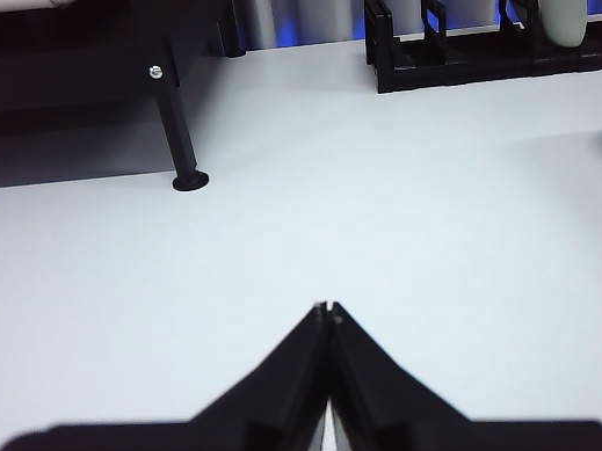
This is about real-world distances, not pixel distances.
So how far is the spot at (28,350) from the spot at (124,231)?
approximately 10.9 cm
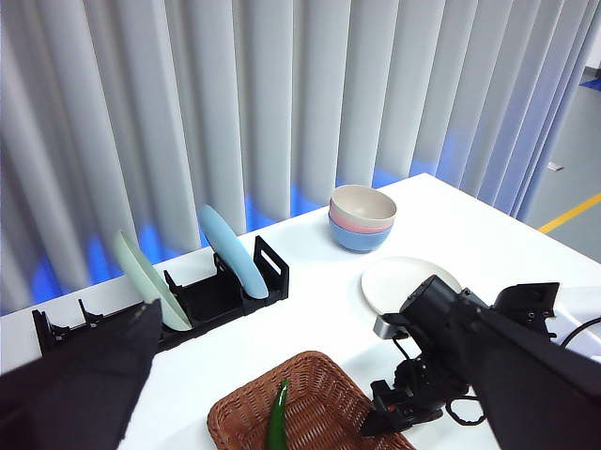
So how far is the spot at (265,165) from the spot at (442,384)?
approximately 64.8 cm
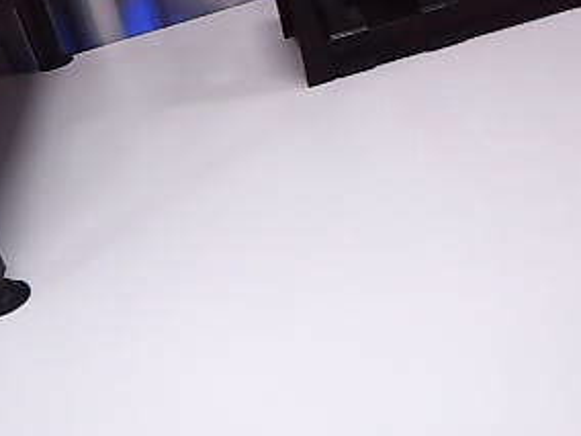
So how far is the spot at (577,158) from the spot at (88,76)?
approximately 39.4 cm
